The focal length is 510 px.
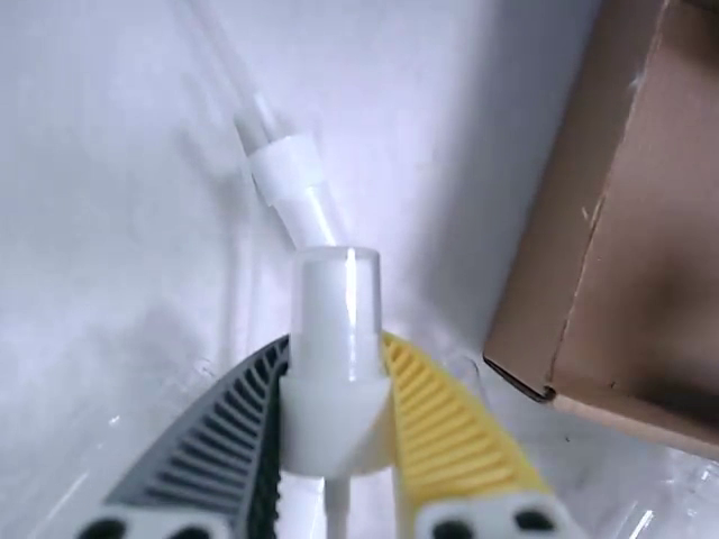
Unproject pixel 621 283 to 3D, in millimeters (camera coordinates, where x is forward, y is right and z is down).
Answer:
(199, 102, 5)

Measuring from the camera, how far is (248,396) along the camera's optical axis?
4.27 inches

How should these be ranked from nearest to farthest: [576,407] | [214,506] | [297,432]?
1. [214,506]
2. [297,432]
3. [576,407]

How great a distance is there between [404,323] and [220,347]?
0.068 meters

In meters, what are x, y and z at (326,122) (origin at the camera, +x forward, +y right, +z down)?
(0.189, -0.013, -0.056)

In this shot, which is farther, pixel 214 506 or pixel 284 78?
pixel 284 78

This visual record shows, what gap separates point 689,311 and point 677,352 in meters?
0.017

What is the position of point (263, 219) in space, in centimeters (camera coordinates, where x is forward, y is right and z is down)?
(18.6, -3.6, -1.9)

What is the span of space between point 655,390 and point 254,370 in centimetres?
16.4

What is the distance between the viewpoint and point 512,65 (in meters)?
0.197

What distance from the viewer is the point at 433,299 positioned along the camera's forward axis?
0.192 metres

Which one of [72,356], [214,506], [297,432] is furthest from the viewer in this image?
[72,356]

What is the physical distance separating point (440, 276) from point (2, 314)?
0.515ft

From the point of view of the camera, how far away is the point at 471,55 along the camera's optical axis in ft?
0.641

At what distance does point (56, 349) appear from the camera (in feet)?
0.586

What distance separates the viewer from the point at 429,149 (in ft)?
0.633

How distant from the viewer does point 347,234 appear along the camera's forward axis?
0.620ft

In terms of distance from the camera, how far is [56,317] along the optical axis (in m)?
0.179

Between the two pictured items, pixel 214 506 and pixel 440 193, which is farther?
pixel 440 193

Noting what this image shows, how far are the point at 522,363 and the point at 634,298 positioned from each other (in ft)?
0.231

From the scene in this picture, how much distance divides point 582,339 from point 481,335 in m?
0.039

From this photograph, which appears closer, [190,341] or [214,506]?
[214,506]

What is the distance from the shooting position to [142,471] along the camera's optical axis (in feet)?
0.280
